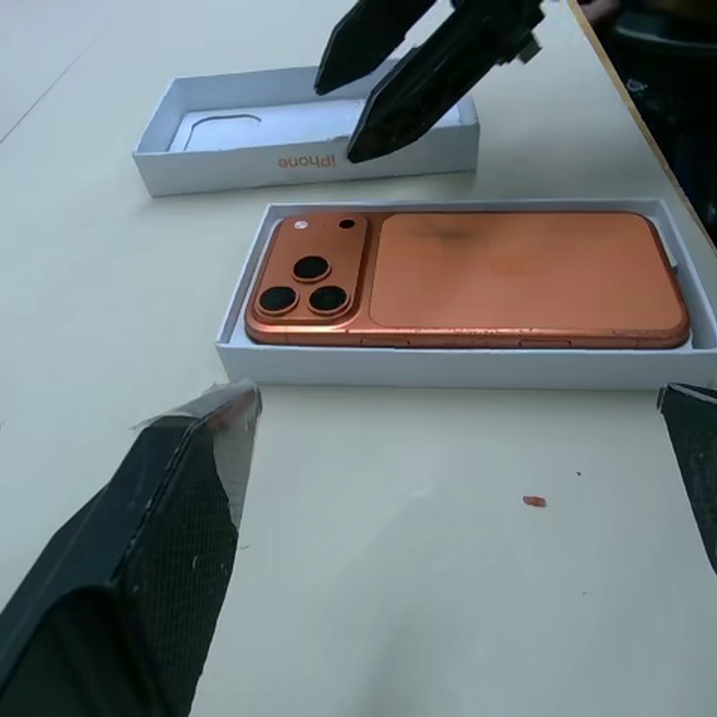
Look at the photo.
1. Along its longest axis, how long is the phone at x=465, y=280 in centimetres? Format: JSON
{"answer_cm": 16.1}
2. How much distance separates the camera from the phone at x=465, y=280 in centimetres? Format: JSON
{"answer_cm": 22.7}
